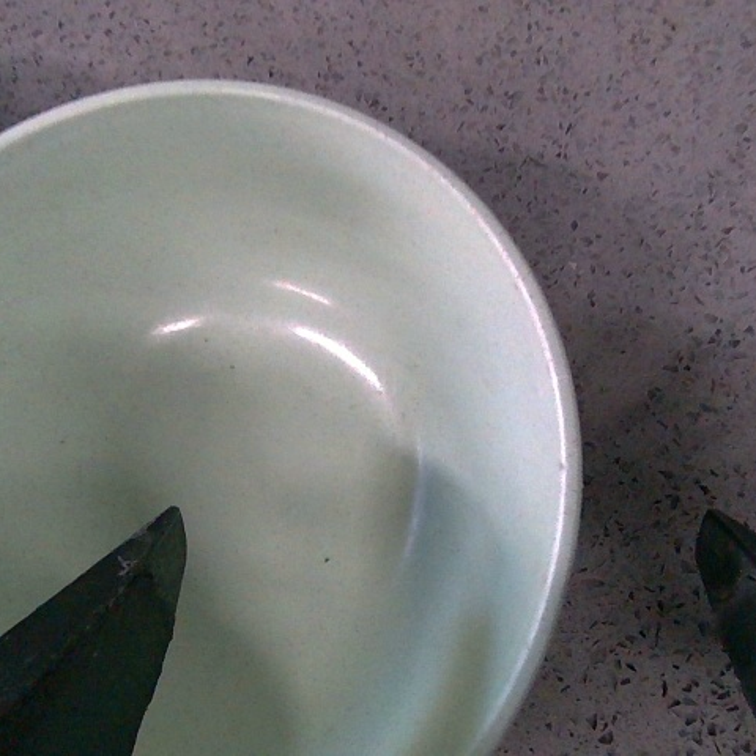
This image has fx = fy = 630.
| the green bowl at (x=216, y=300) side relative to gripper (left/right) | left |
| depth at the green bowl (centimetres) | 15 |
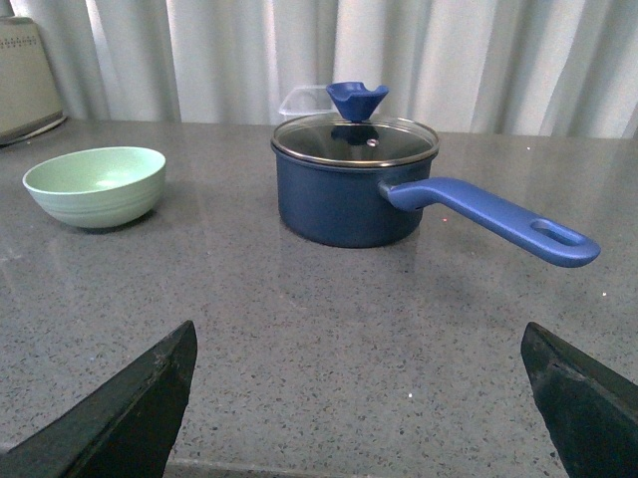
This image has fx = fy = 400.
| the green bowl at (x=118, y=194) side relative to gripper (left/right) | left |
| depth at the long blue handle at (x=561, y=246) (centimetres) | 21 |
